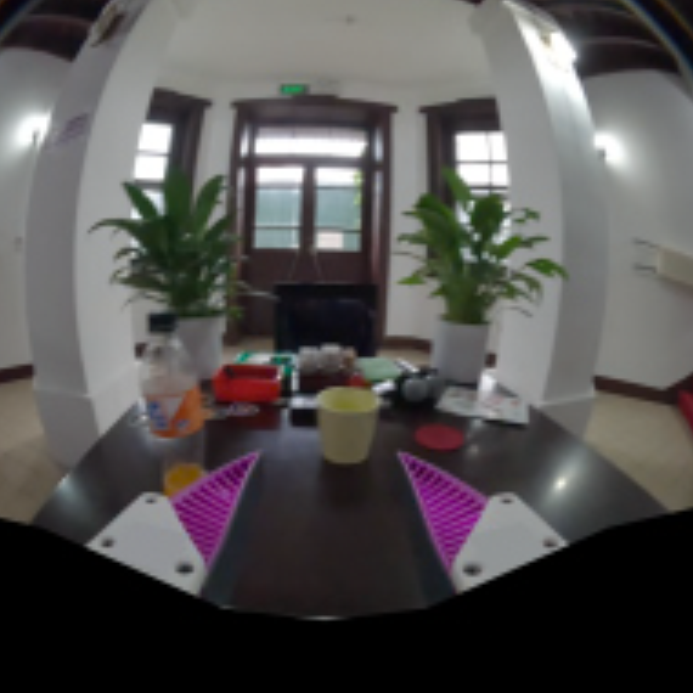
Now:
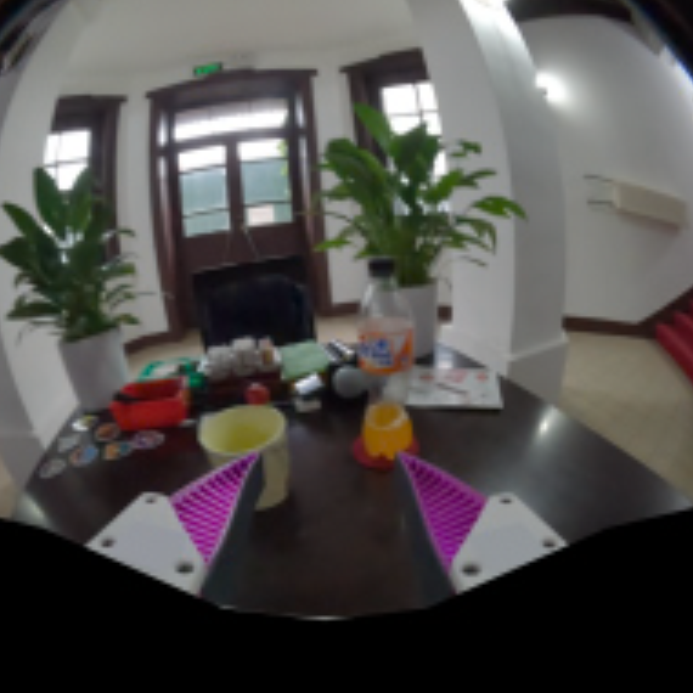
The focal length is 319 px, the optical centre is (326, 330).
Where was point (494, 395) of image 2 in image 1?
[523, 416]
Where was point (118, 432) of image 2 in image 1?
[212, 401]
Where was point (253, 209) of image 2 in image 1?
[323, 233]
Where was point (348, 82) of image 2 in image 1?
[425, 123]
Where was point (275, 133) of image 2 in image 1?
[352, 163]
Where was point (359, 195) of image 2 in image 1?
[438, 244]
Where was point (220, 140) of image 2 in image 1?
[299, 161]
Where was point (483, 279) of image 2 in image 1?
[528, 329]
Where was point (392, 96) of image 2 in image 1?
[465, 143]
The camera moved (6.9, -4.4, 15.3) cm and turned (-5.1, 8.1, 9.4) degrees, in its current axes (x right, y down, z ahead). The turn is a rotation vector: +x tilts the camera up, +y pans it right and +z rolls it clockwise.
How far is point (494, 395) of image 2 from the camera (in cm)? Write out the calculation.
Match in image 1: (523, 416)
Lens distortion: too large to triangulate
Depth ≈ 47.8 cm
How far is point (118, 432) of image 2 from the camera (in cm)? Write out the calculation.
Match in image 1: (212, 401)
Lens distortion: too large to triangulate
Depth ≈ 46.5 cm
